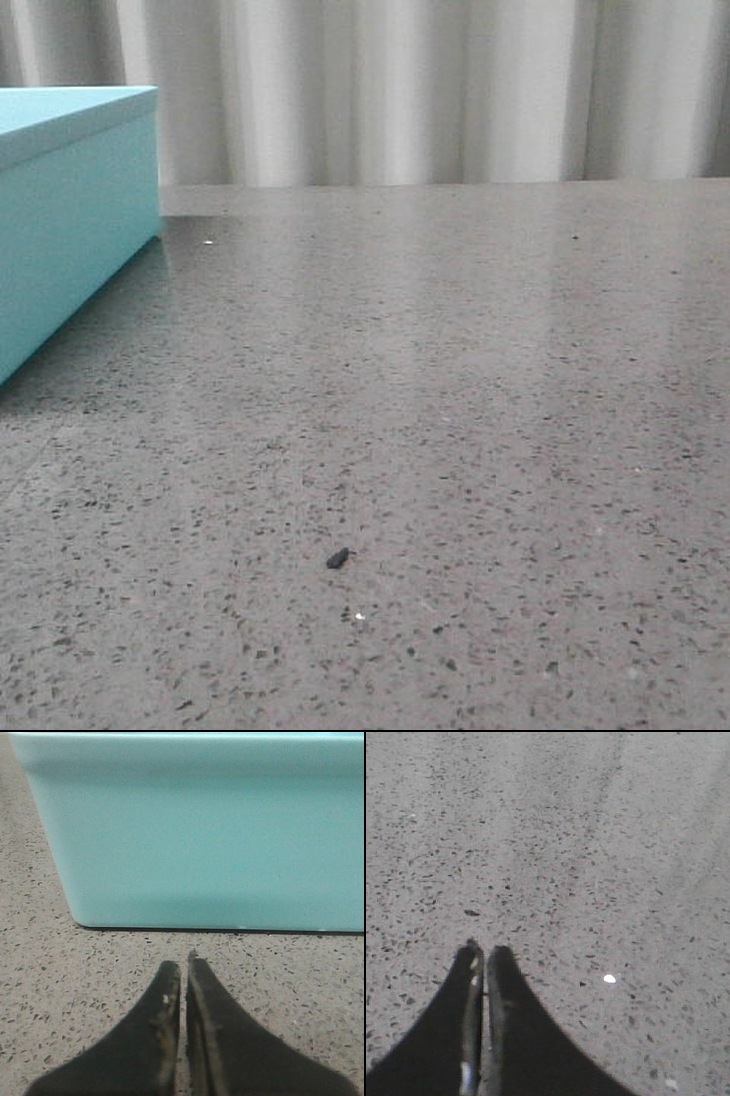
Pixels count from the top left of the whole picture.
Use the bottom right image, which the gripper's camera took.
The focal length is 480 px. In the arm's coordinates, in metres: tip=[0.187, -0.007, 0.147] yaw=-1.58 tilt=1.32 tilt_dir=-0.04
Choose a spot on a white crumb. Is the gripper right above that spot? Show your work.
White crumb: pixel (609, 979)
Going straight down, the gripper lands at: (472, 1072)
Gap right in the image ~ 0.050 m
Gap up in the image ~ 0.037 m
Image right, in the arm's axes = (cos(yaw), sin(yaw)) = (cos(-1.58), sin(-1.58)) = (-0.009, -1.000)
Image up, in the arm's axes = (-sin(yaw), cos(yaw)) = (1.000, -0.009)
Move = gap right * image right + gap up * image up = 0.050 * (-0.009, -1.000) + 0.037 * (1.000, -0.009) = (0.037, -0.050) m
New position = tip + move = (0.187, -0.007) + (0.037, -0.050) = (0.224, -0.057) m
Length of the move = sqrt(0.037**2 + (-0.050)**2) = 0.062 m
Lined up (within 0.02 m)? 0.062 >= 0.02, so no
